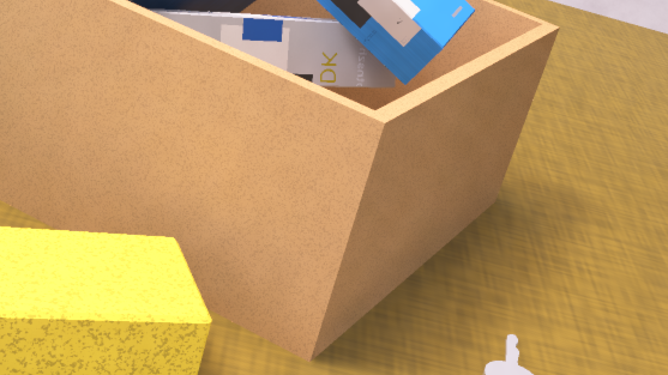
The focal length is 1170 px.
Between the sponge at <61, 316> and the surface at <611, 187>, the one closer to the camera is the sponge at <61, 316>.
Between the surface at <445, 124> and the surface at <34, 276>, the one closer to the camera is the surface at <34, 276>.
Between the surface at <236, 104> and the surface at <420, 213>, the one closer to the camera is the surface at <236, 104>.
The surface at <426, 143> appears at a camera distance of 55 centimetres.
